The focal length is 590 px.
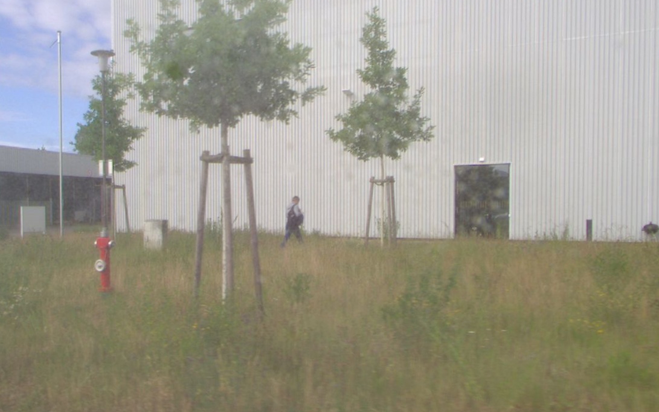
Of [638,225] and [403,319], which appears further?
[638,225]

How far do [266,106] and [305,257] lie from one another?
21.1 feet

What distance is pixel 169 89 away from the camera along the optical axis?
7.08 metres

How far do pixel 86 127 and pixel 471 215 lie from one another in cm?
1726

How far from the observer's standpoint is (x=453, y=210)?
24.4m

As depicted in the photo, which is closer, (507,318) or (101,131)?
(507,318)

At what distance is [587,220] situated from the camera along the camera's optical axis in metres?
23.0

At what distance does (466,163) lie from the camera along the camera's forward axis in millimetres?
24297

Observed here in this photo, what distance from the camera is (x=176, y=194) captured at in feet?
93.7

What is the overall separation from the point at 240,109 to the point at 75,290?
474 cm

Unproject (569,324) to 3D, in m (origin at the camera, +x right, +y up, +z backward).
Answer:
(2.50, -1.21, -6.70)

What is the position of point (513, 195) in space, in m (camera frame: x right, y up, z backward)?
(6.82, 0.37, -23.73)

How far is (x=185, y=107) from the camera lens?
737 centimetres

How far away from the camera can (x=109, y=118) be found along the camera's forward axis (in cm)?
1841

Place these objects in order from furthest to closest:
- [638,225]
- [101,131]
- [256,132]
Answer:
[256,132] → [638,225] → [101,131]

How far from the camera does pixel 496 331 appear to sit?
22.9ft

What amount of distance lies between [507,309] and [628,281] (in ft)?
9.92

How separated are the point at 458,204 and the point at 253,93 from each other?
722 inches

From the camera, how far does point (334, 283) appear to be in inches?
384

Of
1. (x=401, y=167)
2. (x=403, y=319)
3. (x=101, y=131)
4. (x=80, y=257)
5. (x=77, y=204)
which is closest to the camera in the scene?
(x=403, y=319)

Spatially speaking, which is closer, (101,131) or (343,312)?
(343,312)

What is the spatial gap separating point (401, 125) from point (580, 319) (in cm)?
855

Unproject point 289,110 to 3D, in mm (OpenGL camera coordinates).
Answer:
(-562, 1233, -7998)
